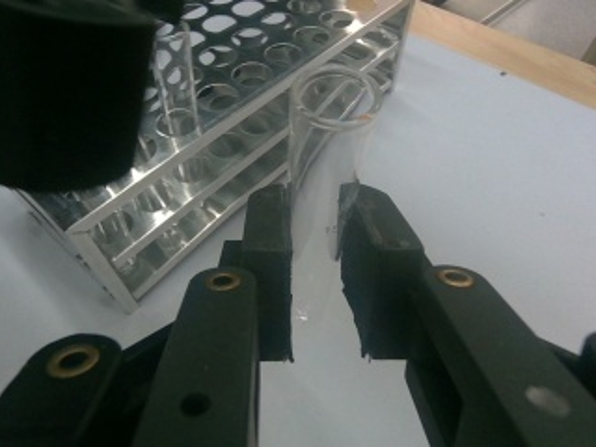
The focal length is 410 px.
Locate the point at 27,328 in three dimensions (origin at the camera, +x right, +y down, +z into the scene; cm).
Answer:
(-13.3, 5.2, 19.3)

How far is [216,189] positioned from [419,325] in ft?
0.471

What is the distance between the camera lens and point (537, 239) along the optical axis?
0.231 meters

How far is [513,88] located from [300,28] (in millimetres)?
188

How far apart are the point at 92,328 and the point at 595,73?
444mm

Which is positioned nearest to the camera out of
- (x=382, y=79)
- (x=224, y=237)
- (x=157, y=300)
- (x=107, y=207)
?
(x=107, y=207)

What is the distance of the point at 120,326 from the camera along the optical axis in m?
0.195

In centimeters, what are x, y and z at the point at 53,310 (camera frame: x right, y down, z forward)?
(-12.3, 4.4, 19.9)

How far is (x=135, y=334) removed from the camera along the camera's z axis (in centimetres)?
19.3

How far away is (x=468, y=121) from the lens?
0.953 ft

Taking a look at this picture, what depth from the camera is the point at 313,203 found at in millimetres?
84

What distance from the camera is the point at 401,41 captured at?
27.6 centimetres

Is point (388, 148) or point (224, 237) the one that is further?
point (388, 148)

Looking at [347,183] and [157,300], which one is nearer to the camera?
[347,183]

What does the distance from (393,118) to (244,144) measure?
0.428ft

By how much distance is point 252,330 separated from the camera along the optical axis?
0.199 feet

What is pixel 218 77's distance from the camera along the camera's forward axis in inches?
7.63

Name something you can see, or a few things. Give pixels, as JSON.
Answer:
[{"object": "clear test tube", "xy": [330, 120]}]
